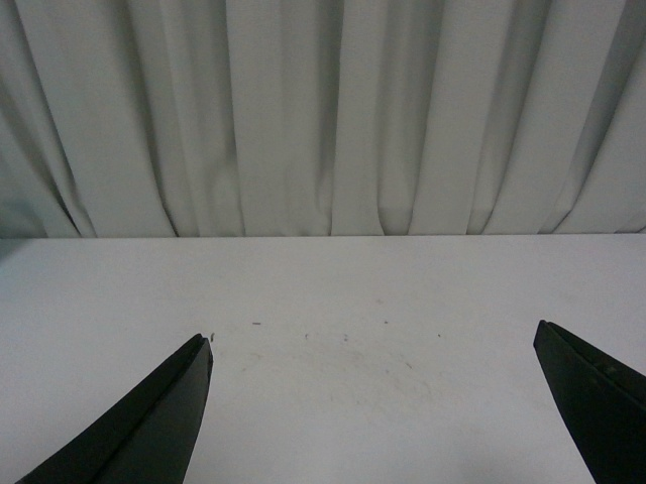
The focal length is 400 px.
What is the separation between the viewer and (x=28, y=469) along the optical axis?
0.335 m

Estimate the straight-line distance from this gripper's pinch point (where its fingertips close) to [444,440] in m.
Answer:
0.310

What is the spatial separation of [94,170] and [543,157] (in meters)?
0.621

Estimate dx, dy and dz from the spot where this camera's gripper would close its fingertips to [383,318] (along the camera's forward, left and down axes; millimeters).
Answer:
(400, -66, 66)

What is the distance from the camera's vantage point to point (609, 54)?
47.3cm

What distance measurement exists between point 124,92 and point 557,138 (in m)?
0.568

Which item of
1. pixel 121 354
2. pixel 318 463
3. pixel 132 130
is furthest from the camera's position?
pixel 132 130

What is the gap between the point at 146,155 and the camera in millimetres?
549

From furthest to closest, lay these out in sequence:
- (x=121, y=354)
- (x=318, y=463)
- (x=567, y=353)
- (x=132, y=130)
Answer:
(x=132, y=130), (x=121, y=354), (x=318, y=463), (x=567, y=353)

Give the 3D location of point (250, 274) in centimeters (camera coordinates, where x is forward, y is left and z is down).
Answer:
(60.3, 10.9, 4.2)

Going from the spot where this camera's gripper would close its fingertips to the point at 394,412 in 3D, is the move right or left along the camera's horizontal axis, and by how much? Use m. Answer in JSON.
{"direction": "right", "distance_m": 0.059}

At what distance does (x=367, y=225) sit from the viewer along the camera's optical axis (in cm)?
59.8

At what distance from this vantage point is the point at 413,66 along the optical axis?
50.1 centimetres

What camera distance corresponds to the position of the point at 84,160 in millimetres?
537

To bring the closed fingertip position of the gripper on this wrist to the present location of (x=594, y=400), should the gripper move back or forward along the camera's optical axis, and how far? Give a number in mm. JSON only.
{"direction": "back", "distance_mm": 20}

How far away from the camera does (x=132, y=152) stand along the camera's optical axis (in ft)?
1.779

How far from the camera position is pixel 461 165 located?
54.8cm

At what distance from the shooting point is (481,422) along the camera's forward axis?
14.48 inches

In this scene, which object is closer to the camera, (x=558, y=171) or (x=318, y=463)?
(x=318, y=463)

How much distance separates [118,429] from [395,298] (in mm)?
493

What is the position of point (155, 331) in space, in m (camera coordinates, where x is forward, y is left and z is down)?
(0.483, 0.202, 0.102)

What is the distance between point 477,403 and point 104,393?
1.213ft

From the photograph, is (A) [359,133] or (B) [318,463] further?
(A) [359,133]

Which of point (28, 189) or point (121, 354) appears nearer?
point (121, 354)

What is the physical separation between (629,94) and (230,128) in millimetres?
502

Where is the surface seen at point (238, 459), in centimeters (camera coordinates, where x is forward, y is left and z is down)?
(34.0, 7.2, 18.1)

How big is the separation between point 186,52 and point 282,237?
0.285m
